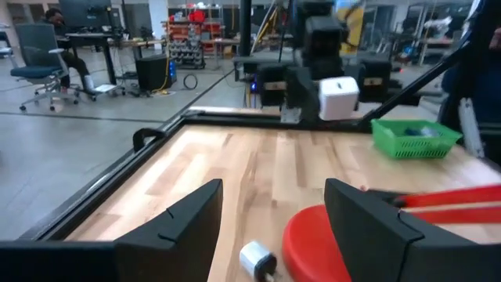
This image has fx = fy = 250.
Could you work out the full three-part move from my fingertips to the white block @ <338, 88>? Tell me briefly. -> 8.6 cm to the right, 1.6 cm up and 19.3 cm forward to reach the white block @ <338, 88>.
